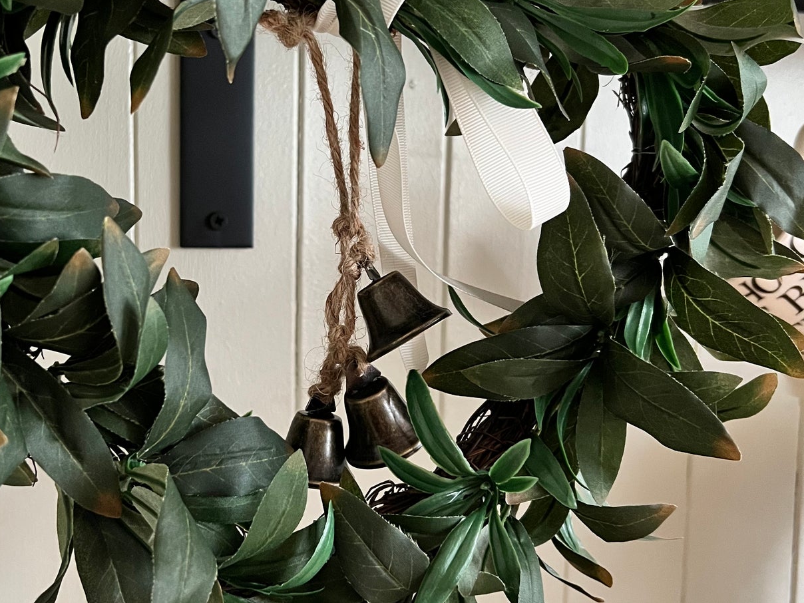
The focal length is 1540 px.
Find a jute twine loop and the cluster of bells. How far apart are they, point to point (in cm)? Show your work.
Jute twine loop: at (348, 207), depth: about 67.1 cm
Cluster of bells: at (369, 390), depth: about 68.9 cm
Gap across the image: about 8.1 cm
Depth gap = 68.9 - 67.1 = 1.8 cm
Total distance = sqrt(gap across the image^2 + depth gap^2) = sqrt(8.1^2 + 1.8^2) = 8.3 cm
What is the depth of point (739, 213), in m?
0.658
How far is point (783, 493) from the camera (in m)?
0.994
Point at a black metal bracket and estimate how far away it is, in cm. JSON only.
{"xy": [207, 78], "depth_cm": 82.0}
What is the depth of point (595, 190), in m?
0.633
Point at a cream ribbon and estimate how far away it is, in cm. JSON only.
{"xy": [476, 115], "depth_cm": 61.5}
